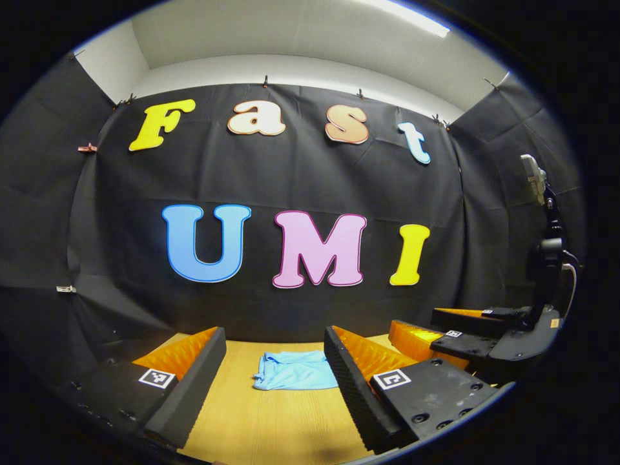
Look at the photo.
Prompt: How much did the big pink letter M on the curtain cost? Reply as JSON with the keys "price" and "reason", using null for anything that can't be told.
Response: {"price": null, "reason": "The photo doesn't show what the letter cost."}

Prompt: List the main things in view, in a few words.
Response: Colourful letters, black backdrop, gripper fingers, light blue cloth, wooden table, ceiling light

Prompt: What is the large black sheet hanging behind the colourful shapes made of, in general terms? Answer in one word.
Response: Fabric

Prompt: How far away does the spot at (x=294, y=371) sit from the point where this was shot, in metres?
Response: approx. 0.505 m

